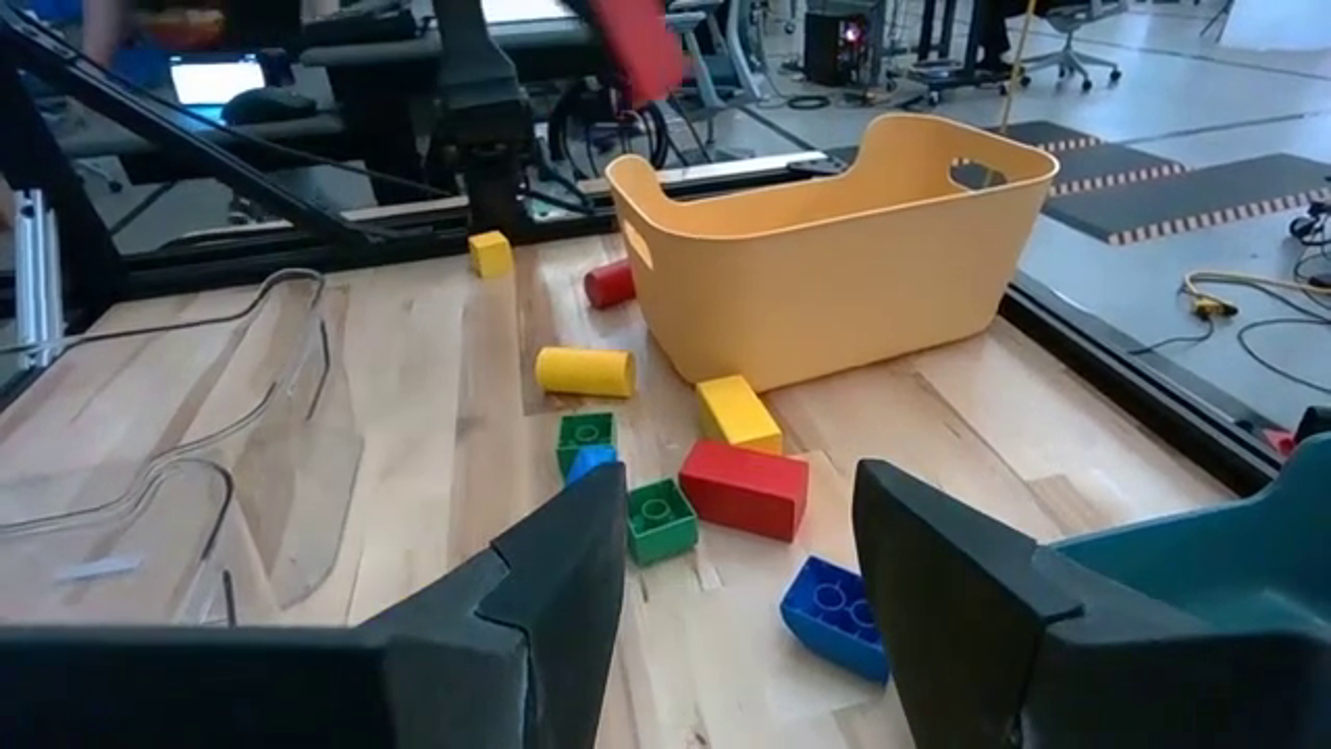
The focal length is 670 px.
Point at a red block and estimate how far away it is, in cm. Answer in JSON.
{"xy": [745, 487], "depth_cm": 32.6}
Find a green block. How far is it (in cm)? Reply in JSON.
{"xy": [662, 519], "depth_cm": 32.6}
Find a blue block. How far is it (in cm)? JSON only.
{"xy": [824, 606], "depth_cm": 27.6}
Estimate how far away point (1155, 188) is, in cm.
309.9
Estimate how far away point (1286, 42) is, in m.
4.410
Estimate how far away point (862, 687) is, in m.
0.269
